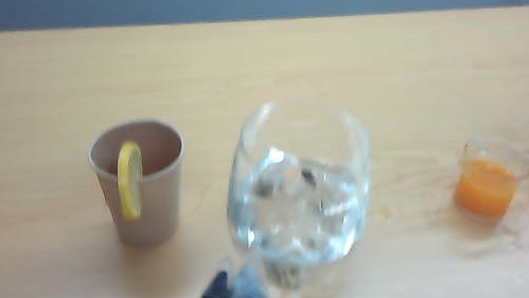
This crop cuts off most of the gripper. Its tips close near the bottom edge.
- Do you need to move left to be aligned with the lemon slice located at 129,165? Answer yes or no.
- yes
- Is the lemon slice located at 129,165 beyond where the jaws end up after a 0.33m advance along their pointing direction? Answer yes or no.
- no
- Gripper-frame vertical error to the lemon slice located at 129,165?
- down: 0.129m
